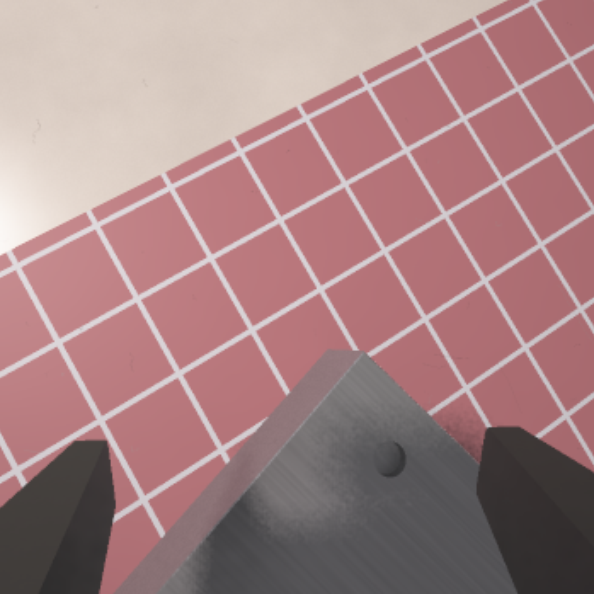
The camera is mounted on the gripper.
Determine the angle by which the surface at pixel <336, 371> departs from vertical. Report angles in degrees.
1 deg
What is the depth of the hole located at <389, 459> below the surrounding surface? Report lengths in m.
0.005m
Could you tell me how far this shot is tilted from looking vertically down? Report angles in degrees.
15 deg
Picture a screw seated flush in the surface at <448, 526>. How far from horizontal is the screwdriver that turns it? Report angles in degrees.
90 deg
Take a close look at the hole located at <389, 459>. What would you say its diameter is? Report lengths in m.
0.012m
